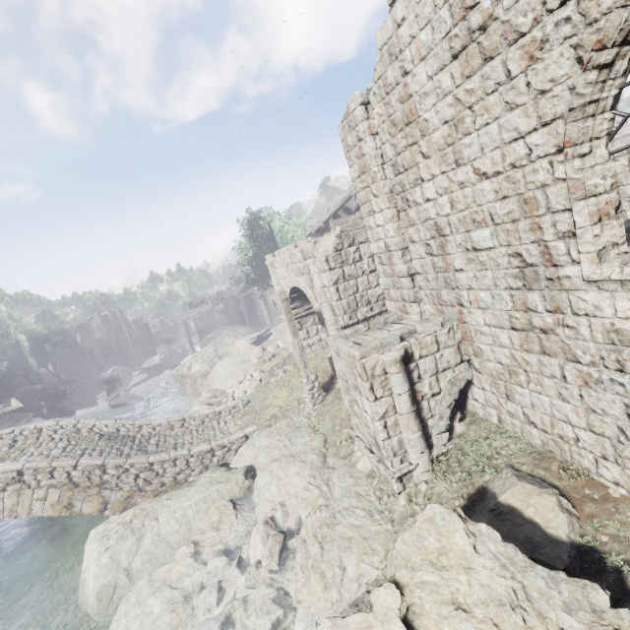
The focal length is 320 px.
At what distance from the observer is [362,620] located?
411 centimetres

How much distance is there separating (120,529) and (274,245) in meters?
29.2

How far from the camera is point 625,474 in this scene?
504 centimetres

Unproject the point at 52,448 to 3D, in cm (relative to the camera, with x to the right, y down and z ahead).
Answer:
(-1049, 533, 1259)

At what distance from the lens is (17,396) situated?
4353 cm

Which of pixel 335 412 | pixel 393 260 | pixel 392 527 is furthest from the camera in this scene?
pixel 335 412

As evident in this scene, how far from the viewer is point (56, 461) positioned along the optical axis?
1054 cm

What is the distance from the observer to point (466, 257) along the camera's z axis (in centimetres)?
665

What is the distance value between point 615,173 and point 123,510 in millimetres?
15793

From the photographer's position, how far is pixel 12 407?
44.0m

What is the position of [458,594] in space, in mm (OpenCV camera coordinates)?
(1753, 3416, 3855)

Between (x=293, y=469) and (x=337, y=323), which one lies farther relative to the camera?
(x=337, y=323)

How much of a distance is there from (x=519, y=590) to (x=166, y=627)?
801 centimetres

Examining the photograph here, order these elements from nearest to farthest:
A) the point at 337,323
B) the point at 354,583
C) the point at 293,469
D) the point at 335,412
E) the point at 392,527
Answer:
the point at 354,583 → the point at 392,527 → the point at 293,469 → the point at 335,412 → the point at 337,323

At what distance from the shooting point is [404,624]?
3.90 meters

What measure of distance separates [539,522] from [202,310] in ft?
233

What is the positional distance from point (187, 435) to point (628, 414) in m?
15.4

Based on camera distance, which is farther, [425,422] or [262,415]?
[262,415]

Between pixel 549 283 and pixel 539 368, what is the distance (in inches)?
66.7

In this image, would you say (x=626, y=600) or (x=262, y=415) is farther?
(x=262, y=415)

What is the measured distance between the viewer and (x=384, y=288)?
9.41 meters

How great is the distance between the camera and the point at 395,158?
7539 mm

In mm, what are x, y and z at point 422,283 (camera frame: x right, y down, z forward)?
(2810, -808, 8211)
